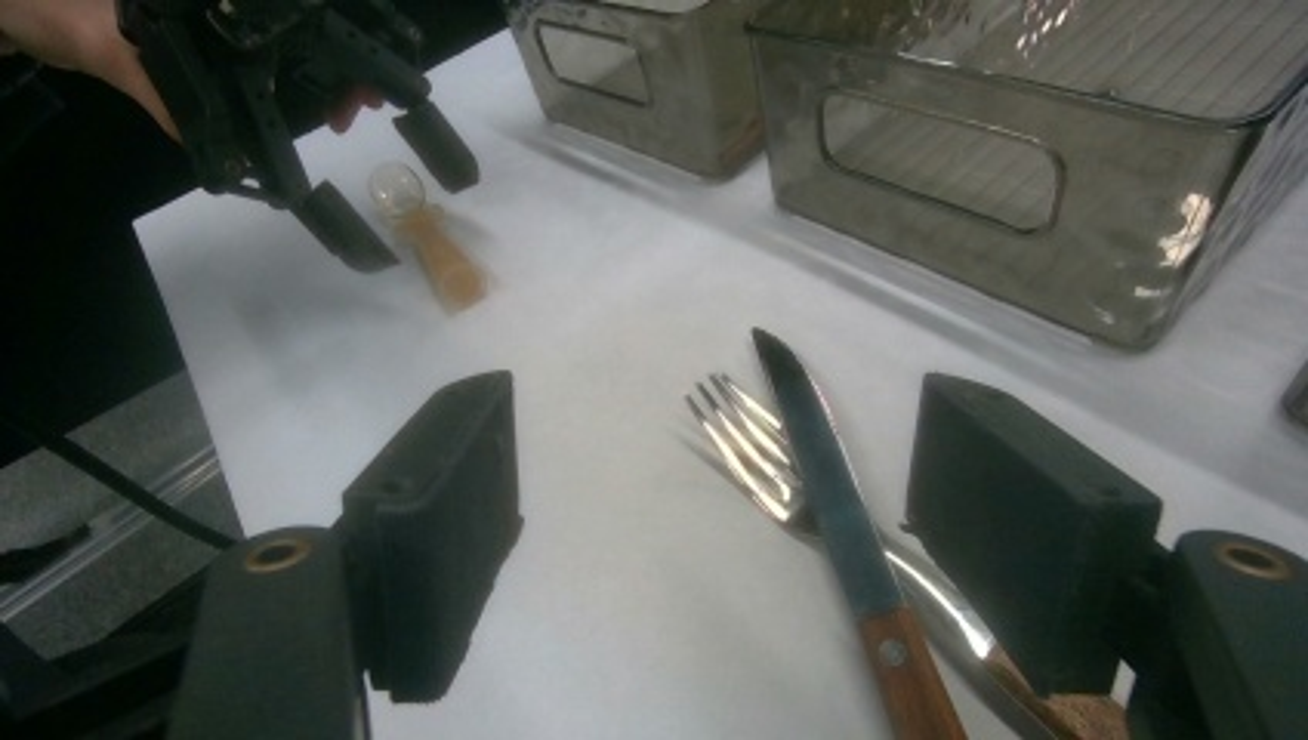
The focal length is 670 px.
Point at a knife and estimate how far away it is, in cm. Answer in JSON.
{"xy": [920, 707], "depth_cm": 14.2}
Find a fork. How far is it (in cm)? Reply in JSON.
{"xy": [738, 423], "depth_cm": 21.6}
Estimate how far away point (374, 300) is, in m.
0.31
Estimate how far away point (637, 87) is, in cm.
30.2
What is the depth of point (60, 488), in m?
1.28
